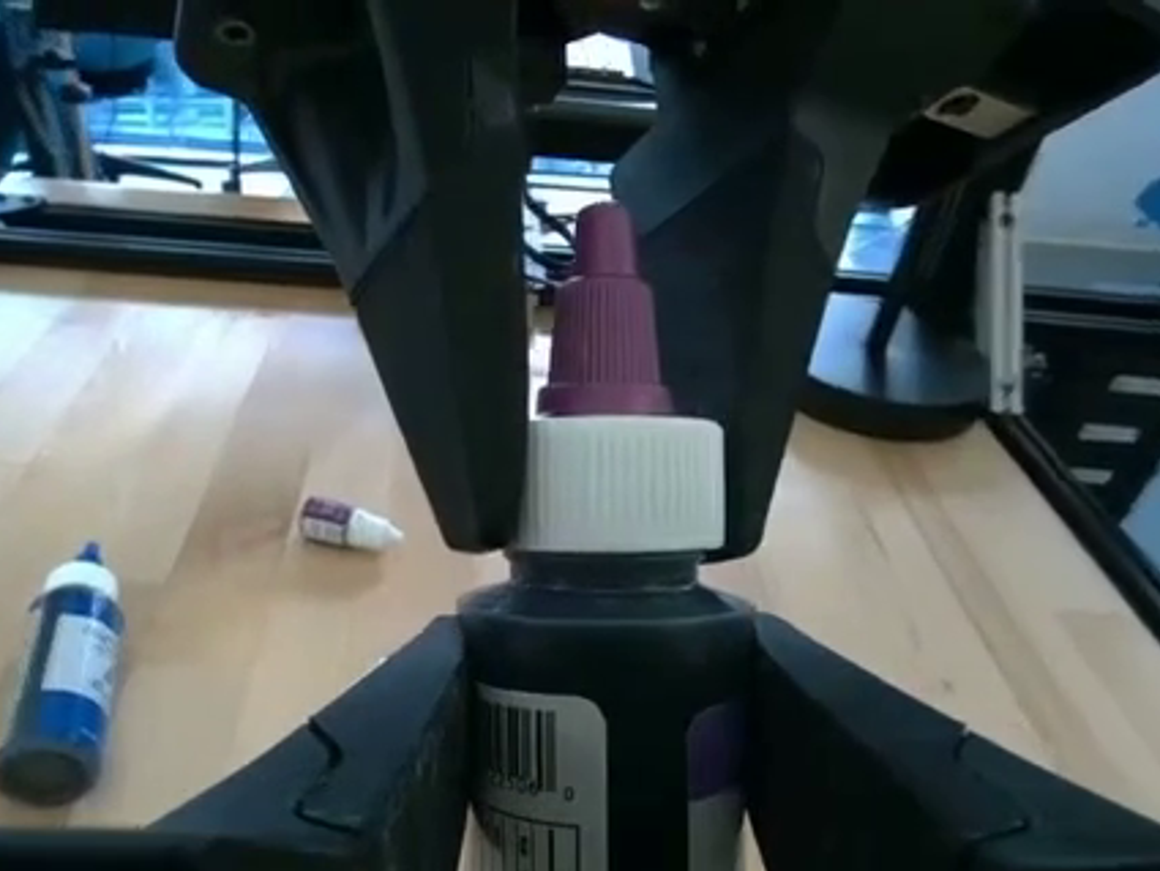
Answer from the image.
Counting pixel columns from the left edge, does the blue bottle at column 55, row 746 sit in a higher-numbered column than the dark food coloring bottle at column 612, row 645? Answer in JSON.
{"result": "no"}
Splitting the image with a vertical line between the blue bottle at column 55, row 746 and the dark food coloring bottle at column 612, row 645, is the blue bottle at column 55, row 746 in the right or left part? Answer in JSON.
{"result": "left"}
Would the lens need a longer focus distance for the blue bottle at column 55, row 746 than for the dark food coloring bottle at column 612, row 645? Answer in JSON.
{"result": "yes"}
